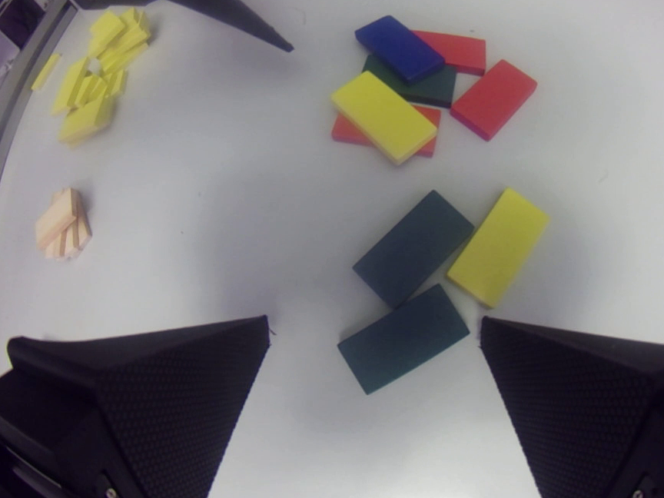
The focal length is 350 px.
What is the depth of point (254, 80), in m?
0.16
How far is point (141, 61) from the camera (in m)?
0.18
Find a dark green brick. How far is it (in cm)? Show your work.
Position in the image: (404, 337)
Edges: (352, 371), (455, 307)
Size in the image = sqrt((455 - 352)^2 + (371 - 307)^2) = 121 px
Actual size: about 4.2 cm
Distance from the camera = focal length * actual size / size in the image = 350 * 4.2 / 121 = 12.1 cm
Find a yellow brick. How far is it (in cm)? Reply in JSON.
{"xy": [499, 246], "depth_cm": 12.2}
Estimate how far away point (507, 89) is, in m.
0.14
